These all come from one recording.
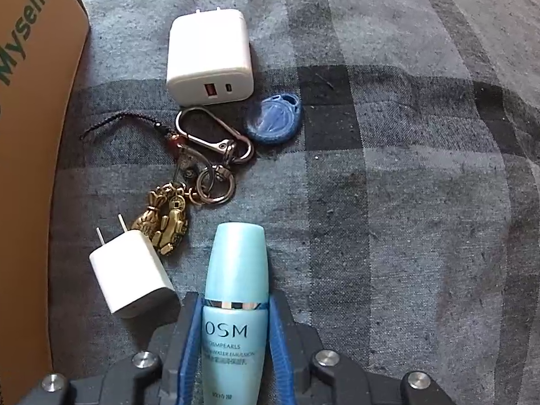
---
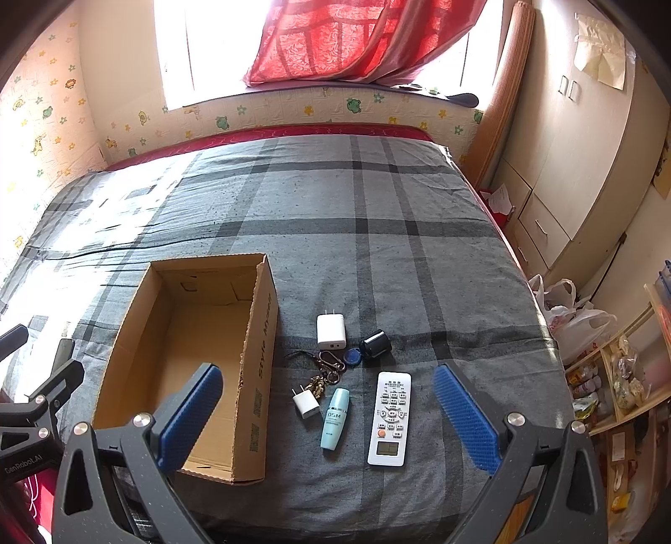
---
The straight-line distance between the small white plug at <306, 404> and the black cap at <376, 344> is 12.9 cm.
